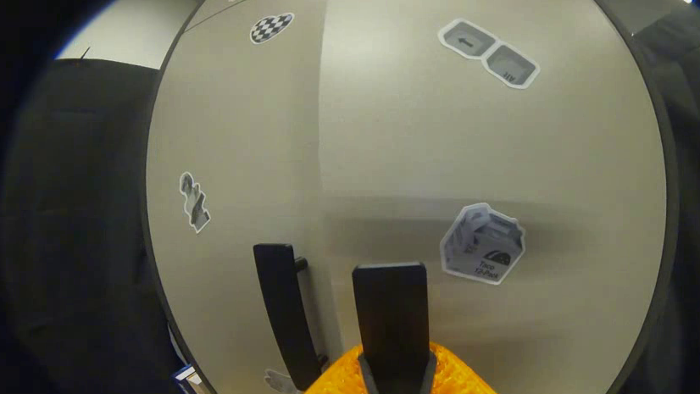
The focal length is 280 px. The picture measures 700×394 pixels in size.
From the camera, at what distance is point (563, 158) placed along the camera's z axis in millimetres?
113

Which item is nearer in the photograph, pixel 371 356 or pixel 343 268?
pixel 371 356

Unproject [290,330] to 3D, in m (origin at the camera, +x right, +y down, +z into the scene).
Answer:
(-0.043, 0.096, 0.156)

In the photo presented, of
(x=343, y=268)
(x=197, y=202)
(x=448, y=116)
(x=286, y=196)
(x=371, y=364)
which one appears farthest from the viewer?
(x=197, y=202)

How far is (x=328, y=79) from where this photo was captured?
0.150 m

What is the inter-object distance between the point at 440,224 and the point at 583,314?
0.122m

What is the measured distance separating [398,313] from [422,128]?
10.3 cm

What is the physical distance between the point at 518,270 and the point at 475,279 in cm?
2.6

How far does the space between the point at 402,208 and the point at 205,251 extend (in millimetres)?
187

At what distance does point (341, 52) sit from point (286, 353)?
228mm

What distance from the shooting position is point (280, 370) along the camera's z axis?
0.206 m

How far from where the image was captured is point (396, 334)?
0.101 metres

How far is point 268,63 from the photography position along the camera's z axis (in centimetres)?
19.4

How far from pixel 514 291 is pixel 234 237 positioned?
208 millimetres

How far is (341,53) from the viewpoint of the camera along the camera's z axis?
14.7cm

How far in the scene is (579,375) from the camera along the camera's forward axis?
0.346 feet

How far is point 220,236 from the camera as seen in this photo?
21.4 cm

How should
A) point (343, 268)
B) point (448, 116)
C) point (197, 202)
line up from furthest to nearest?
1. point (197, 202)
2. point (343, 268)
3. point (448, 116)

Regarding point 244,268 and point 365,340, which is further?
point 244,268

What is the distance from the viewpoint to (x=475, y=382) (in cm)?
7.4

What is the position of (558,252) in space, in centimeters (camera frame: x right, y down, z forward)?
(11.5, 3.2, 11.5)

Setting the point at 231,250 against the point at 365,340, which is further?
the point at 231,250

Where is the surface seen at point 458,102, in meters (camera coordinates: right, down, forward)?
(0.055, -0.058, 0.129)
